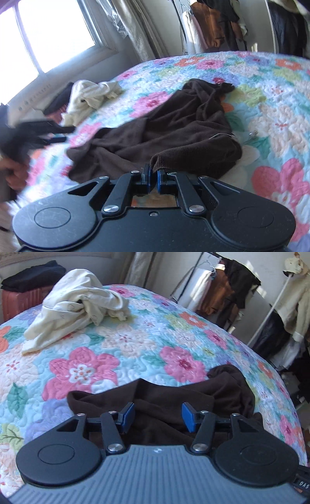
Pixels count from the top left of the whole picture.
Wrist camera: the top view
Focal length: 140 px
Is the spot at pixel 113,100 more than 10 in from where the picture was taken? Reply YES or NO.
YES
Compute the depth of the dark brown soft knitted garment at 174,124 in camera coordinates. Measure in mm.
317 mm
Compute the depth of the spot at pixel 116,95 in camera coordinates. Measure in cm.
64.9 cm
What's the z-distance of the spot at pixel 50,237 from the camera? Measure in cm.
3.2 cm
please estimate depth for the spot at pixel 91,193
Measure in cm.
6.7 cm
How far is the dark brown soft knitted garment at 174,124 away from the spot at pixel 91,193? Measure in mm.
268 mm
